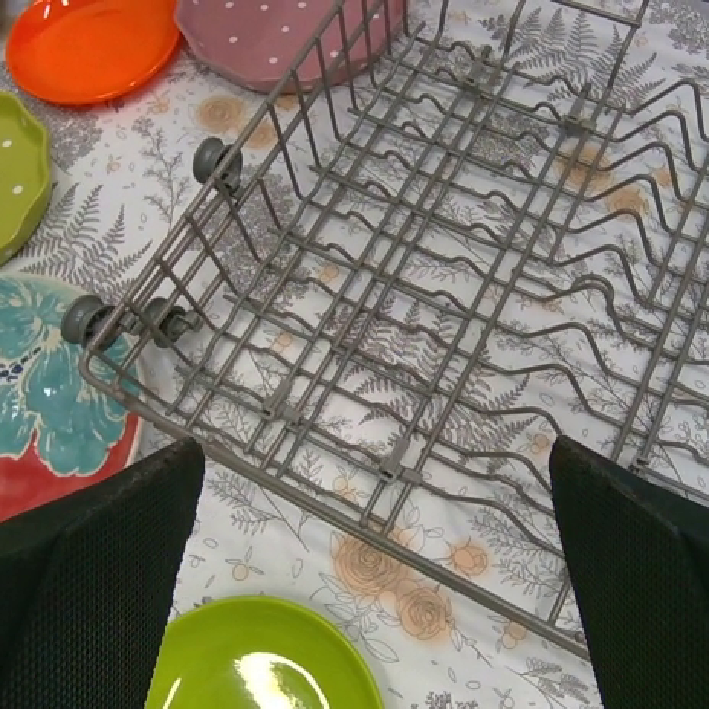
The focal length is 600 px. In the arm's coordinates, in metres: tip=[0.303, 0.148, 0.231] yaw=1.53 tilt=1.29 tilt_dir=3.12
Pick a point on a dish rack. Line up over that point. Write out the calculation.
Dish rack: at (456, 275)
Going straight down, the gripper lands at: (400, 556)
Error right in the picture ≈ 0.040 m
Error up in the picture ≈ 0.184 m
Picture right, in the arm's axes = (cos(yaw), sin(yaw)) = (cos(1.53), sin(1.53)) = (0.041, 0.999)
Picture up, in the arm's axes = (-sin(yaw), cos(yaw)) = (-0.999, 0.041)
Move = error right * picture right + error up * picture up = 0.040 * (0.041, 0.999) + 0.184 * (-0.999, 0.041) = (-0.182, 0.048) m
New position = tip + move = (0.303, 0.148) + (-0.182, 0.048) = (0.121, 0.196) m
Distance to move = sqrt((-0.182)^2 + 0.048^2) = 0.188 m
Lined up before moving (within 0.02 m)? 0.188 >= 0.02, so no
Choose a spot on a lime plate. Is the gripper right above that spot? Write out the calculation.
Lime plate: at (248, 663)
Going straight down, the gripper lands at: (400, 556)
Error right in the picture ≈ -0.084 m
Error up in the picture ≈ -0.057 m
Picture right, in the arm's axes = (cos(yaw), sin(yaw)) = (cos(1.53), sin(1.53)) = (0.041, 0.999)
Picture up, in the arm's axes = (-sin(yaw), cos(yaw)) = (-0.999, 0.041)
Move = error right * picture right + error up * picture up = -0.084 * (0.041, 0.999) + (-0.057) * (-0.999, 0.041) = (0.053, -0.086) m
New position = tip + move = (0.303, 0.148) + (0.053, -0.086) = (0.356, 0.062) m
Distance to move = sqrt(0.053^2 + (-0.086)^2) = 0.101 m
Lined up (within 0.02 m)? 0.101 >= 0.02, so no
